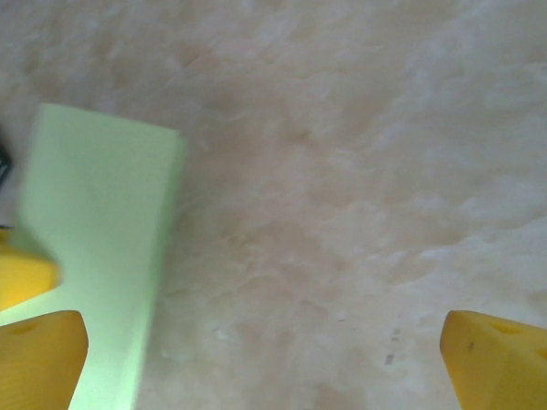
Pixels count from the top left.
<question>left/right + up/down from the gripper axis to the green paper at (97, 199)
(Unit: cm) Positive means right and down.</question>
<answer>[-9.7, 2.4]</answer>
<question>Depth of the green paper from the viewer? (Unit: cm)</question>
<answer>21.3</answer>
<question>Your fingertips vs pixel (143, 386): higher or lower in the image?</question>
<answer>higher</answer>
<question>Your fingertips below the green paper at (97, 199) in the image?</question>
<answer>yes</answer>
